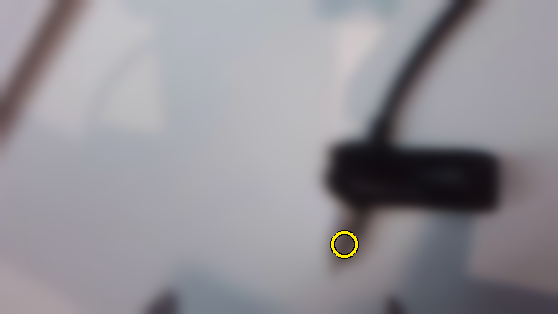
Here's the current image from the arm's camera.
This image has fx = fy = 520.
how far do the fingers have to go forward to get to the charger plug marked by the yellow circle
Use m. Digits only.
0.051
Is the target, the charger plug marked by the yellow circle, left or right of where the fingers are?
right
